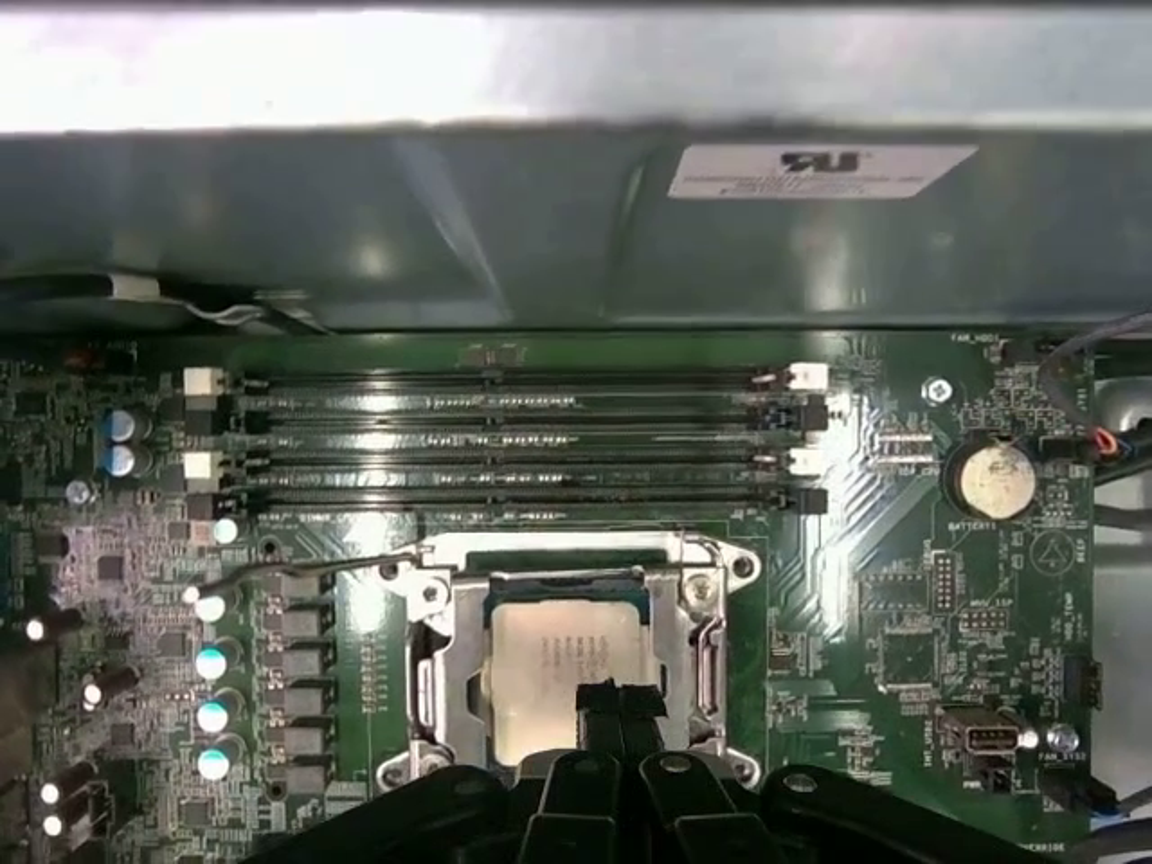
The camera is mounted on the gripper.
**Which direction, right or left, would a robot push the cpu to get it to the coin battery?**
right

**If the gripper fingers can only open to 0.01 metres, is the coin battery too wide to fit between them?**
yep

**Judging by the image, which way, down or up, should the cpu go to reach the coin battery?**
up

